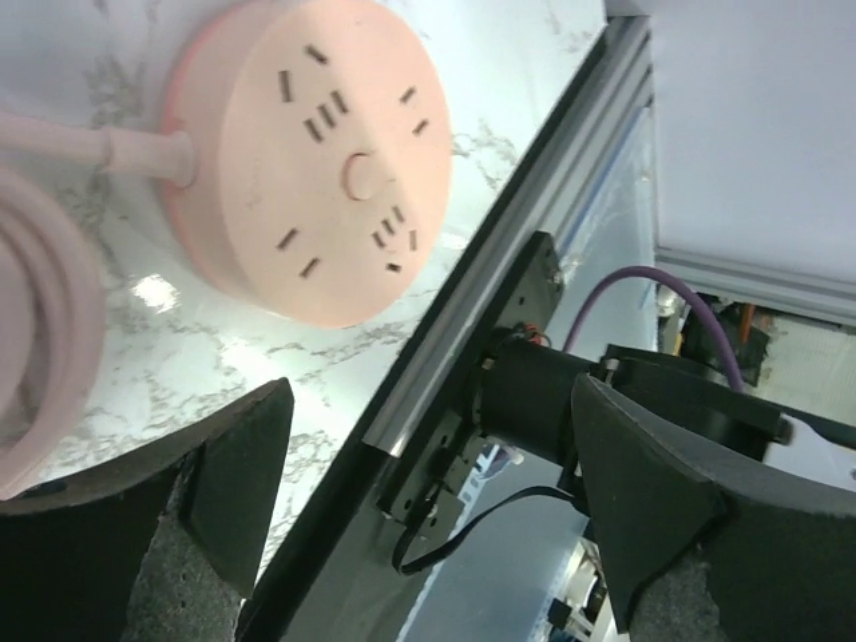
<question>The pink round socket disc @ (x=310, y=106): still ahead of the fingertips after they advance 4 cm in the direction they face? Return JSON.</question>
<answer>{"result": true}</answer>
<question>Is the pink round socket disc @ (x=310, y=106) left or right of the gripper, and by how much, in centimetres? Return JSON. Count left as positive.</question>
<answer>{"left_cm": 3}</answer>
